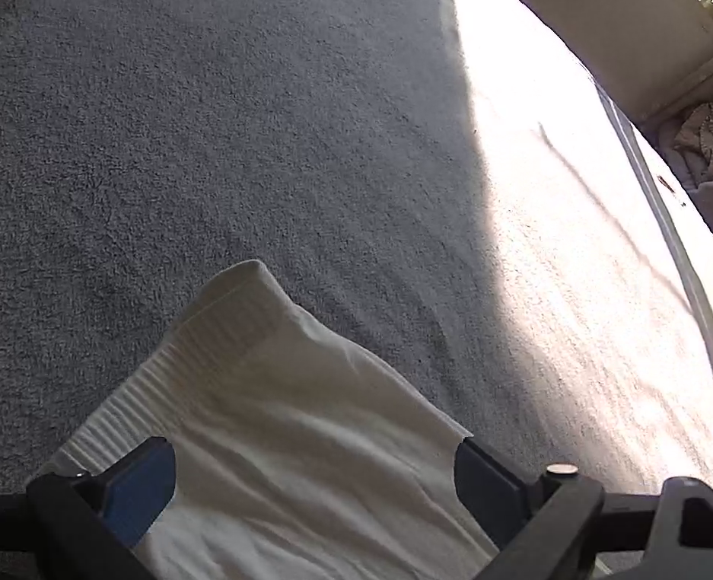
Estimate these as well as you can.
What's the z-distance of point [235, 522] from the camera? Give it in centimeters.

about 18.0 centimeters

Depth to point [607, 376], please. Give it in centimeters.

about 43.6 centimeters

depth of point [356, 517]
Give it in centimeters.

about 21.2 centimeters

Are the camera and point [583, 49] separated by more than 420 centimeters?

no

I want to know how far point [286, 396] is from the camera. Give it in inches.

about 8.3 inches

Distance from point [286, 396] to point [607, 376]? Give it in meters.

about 0.327 meters

